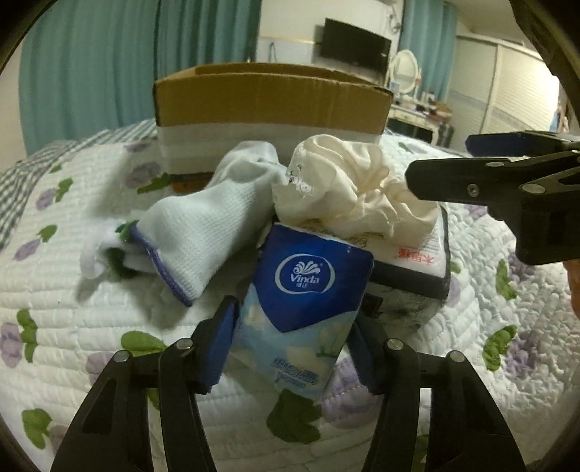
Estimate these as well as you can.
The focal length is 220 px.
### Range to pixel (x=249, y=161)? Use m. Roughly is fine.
0.12 meters

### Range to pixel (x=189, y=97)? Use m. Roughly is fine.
0.13 meters

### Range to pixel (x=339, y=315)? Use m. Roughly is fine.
0.09 meters

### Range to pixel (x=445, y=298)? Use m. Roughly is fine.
0.09 meters

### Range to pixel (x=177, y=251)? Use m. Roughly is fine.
0.10 meters

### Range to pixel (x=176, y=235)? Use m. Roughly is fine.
0.10 meters

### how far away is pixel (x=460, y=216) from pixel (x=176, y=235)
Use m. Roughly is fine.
0.29 meters

